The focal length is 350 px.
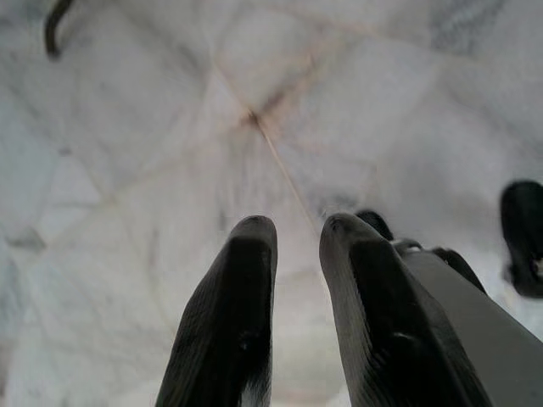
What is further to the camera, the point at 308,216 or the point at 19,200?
the point at 19,200

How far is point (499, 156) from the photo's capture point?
0.60m

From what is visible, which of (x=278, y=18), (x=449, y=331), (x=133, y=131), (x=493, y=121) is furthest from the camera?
(x=133, y=131)

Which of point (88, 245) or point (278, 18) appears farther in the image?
point (88, 245)

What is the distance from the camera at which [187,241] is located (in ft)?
2.42

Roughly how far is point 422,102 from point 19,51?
95.5cm

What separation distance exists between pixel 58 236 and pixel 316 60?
2.382 feet

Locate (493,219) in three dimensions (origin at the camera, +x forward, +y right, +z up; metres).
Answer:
(0.603, 0.382, -0.027)

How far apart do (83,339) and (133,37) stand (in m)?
0.73

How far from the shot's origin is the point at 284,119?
2.234 feet

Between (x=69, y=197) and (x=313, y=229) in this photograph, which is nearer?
(x=313, y=229)

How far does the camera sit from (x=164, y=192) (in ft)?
2.48

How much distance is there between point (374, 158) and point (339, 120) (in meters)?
0.10

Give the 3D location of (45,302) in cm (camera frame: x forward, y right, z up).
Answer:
(85.7, -56.6, -24.4)

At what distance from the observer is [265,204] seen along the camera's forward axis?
2.276 feet

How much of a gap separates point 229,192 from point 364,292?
0.66 meters

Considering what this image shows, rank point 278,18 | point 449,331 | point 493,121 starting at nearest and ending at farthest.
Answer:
point 449,331 → point 493,121 → point 278,18

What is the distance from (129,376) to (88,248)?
0.31 meters

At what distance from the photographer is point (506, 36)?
58.8 centimetres

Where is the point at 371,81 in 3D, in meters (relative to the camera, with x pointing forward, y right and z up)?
(0.641, 0.179, 0.225)

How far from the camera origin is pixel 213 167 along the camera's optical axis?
719 millimetres

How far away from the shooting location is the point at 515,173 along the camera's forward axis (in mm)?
593

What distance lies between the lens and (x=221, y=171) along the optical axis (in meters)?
0.71
